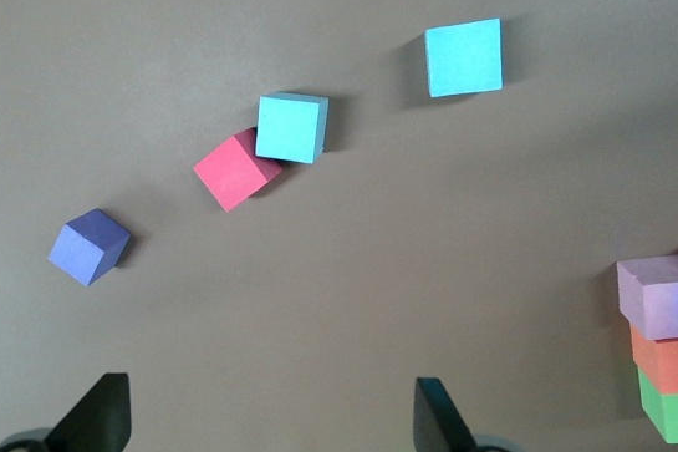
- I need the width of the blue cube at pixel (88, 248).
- The blue cube at pixel (88, 248) measures 3.0 in across.
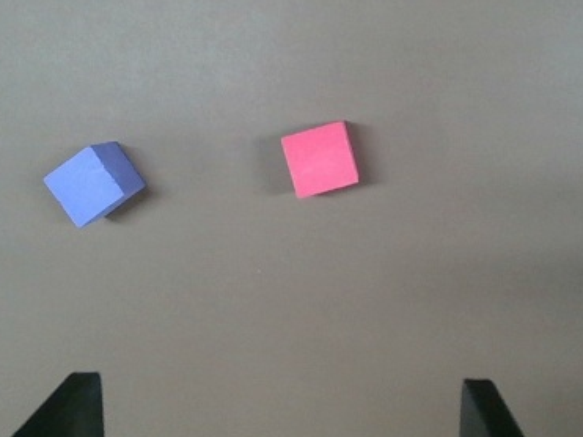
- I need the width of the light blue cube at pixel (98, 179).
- The light blue cube at pixel (98, 179) measures 3.1 in across.
